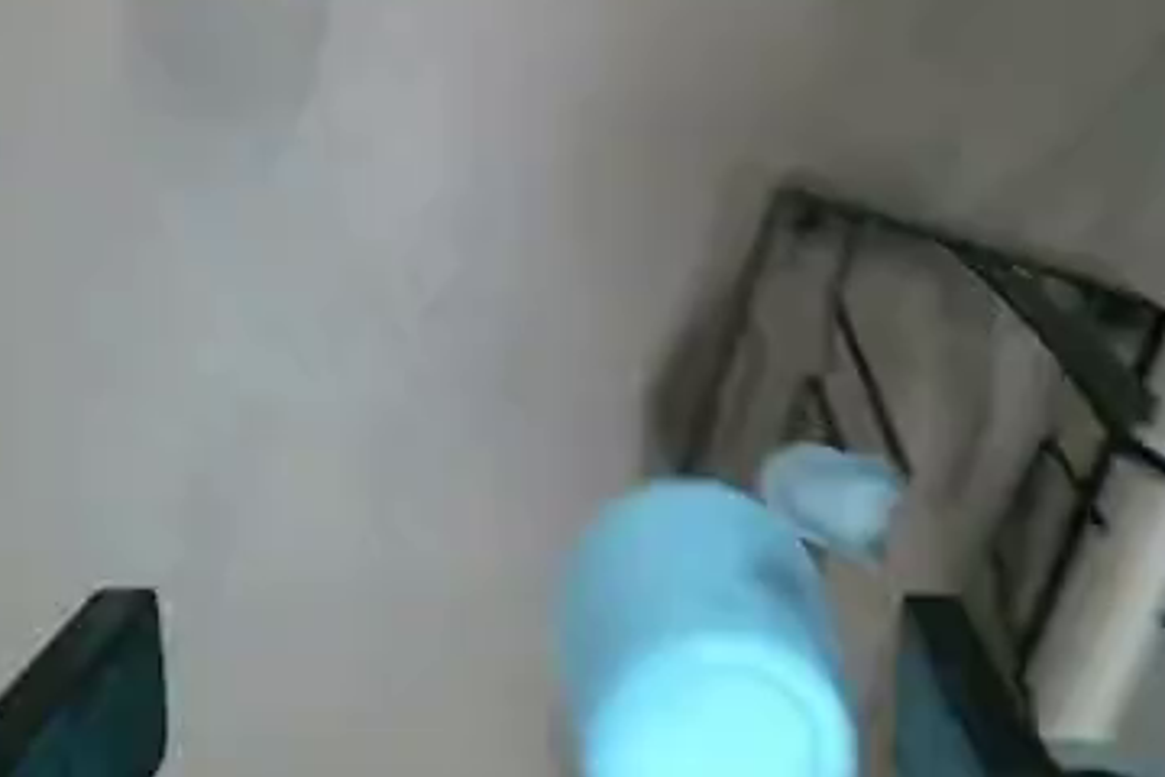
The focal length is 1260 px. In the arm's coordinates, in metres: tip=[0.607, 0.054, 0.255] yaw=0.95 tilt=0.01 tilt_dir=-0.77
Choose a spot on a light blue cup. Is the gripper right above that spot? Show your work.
Light blue cup: at (703, 687)
Spot straight below the gripper: (593, 253)
Offset right in the picture ≈ 0.023 m
Offset up in the picture ≈ -0.027 m
Picture right, in the arm's axes = (cos(yaw), sin(yaw)) = (cos(0.95), sin(0.95)) = (0.582, 0.813)
Picture up, in the arm's axes = (-sin(yaw), cos(yaw)) = (-0.813, 0.582)
Move = offset right × picture right + offset up × picture up = 0.023 × (0.582, 0.813) + (-0.027) × (-0.813, 0.582) = (0.035, 0.003) m
New position = tip + move = (0.607, 0.054) + (0.035, 0.003) = (0.642, 0.057) m
Length of the move = √(0.035² + 0.003²) = 0.035 m
Lined up (within 0.02 m)? 0.035 ≥ 0.02, so no
